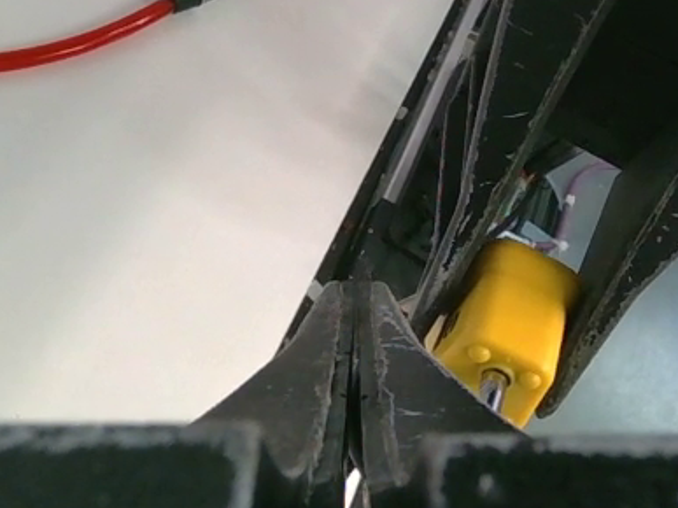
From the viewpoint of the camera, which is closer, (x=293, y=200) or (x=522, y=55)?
(x=522, y=55)

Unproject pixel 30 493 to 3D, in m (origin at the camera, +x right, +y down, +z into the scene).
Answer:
(-0.013, 0.010, 0.034)

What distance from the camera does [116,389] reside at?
1.413 feet

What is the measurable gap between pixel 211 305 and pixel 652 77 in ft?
1.120

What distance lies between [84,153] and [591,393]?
39.9cm

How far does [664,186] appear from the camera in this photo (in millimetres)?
161

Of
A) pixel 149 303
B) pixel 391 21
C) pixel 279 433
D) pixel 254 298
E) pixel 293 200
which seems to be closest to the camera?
pixel 279 433

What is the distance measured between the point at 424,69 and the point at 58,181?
1.040 ft

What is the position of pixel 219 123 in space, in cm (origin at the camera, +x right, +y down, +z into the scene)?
(-8.2, -9.1, 51.9)

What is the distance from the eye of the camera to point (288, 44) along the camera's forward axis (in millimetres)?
570

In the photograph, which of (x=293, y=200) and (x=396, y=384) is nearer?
(x=396, y=384)

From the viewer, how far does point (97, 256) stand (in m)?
0.452

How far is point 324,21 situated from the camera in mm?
594

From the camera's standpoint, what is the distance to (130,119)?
0.492 meters

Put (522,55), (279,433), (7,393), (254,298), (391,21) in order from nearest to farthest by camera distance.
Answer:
(279,433), (522,55), (7,393), (254,298), (391,21)

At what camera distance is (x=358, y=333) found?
112mm

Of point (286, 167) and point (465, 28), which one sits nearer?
point (286, 167)

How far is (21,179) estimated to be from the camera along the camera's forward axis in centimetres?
44.9

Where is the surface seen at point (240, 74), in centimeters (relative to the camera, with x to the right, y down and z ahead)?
(-7.1, -13.0, 54.1)

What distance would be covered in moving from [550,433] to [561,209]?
18.6 cm

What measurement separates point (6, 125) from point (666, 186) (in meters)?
0.406

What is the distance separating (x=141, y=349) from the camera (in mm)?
445

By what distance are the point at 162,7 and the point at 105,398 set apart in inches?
10.55
